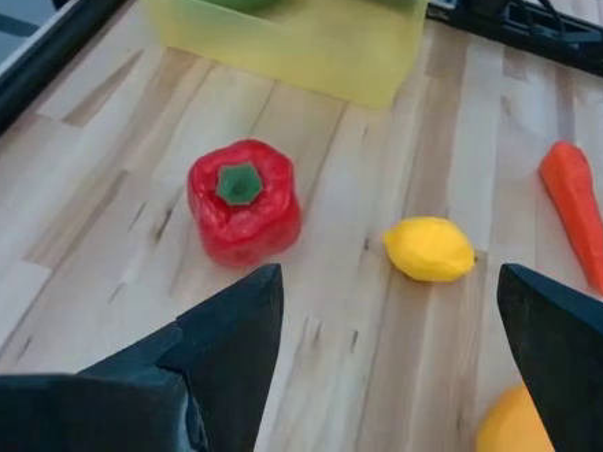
how far ahead of the gripper tips is the lemon near column 429, row 249 along its axis
Measure in millimeters. Digits only.
197

what sideways move puts the gripper in line with the lemon near column 429, row 249 in millimeters?
right by 46

